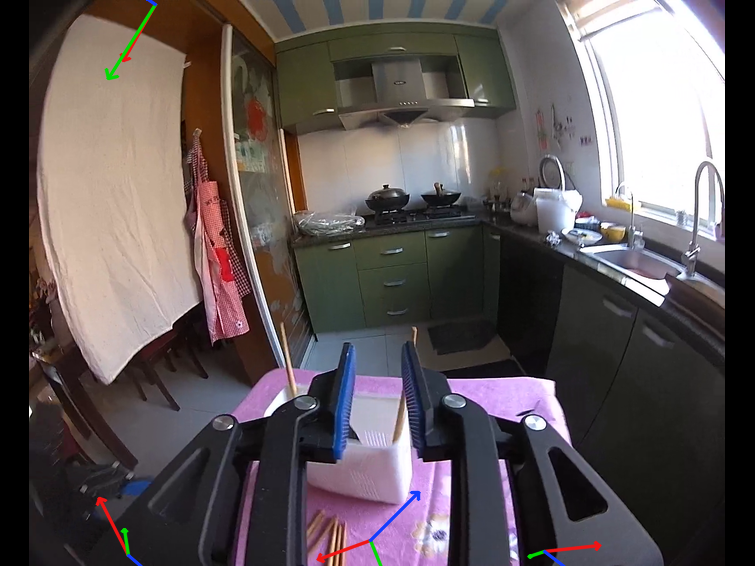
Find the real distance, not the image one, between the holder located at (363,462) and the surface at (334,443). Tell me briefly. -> It comes to 0.19 m.
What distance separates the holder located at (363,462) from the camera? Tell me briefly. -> About 0.21 m from the camera.
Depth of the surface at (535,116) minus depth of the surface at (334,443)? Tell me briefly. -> The surface at (535,116) is farther by 1.31 m.
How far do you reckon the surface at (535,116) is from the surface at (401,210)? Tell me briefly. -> It's about 1.31 m.
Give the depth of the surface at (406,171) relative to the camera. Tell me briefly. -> Roughly 2.04 m from the viewpoint.
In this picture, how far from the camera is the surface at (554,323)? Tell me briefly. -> Estimated at 0.94 m.
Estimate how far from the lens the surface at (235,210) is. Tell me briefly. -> Its depth is about 1.07 m.
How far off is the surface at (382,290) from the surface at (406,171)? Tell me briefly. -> Just about 1.00 m.
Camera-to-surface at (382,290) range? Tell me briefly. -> The depth is 1.84 m.
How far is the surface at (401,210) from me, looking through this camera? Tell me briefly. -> Close to 2.01 m.
